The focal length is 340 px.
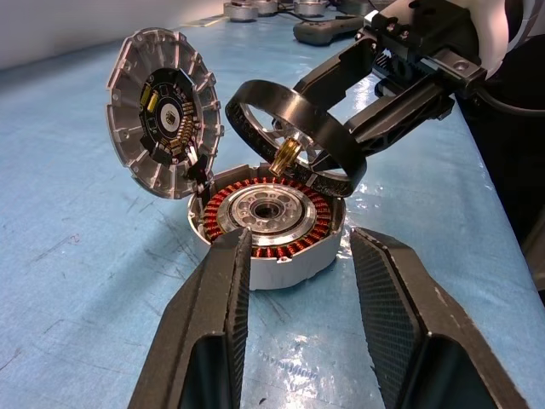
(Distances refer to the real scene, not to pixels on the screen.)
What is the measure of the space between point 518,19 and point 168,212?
0.780 ft

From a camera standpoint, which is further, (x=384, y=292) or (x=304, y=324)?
(x=304, y=324)

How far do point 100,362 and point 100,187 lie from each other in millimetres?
158

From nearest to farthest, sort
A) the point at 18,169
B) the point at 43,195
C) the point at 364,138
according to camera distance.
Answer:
the point at 364,138 → the point at 43,195 → the point at 18,169

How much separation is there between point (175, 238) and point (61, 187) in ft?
0.402

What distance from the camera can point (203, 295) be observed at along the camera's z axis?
67 millimetres

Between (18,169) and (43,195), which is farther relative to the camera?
(18,169)

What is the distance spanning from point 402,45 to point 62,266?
9.04 inches

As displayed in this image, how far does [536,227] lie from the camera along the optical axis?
914 millimetres

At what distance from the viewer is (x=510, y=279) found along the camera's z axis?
0.198m

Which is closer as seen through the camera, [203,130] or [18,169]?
[203,130]

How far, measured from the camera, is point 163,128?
19.1 cm

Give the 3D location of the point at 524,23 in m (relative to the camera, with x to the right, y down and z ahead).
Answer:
(0.131, -0.095, 0.173)

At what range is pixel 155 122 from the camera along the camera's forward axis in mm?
185

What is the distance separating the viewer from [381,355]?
0.252ft

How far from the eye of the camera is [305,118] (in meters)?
0.147

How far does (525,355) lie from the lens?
0.162 metres

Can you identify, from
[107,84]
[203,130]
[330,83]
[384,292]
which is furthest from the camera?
[203,130]

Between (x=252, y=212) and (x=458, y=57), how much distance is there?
0.441 feet

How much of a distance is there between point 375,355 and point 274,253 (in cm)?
10.4

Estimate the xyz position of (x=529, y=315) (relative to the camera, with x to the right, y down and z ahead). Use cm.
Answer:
(13.9, 5.9, 17.9)

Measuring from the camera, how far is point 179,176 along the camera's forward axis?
0.655 feet

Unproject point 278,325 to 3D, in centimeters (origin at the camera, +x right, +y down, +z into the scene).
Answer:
(0.4, 6.2, 17.4)
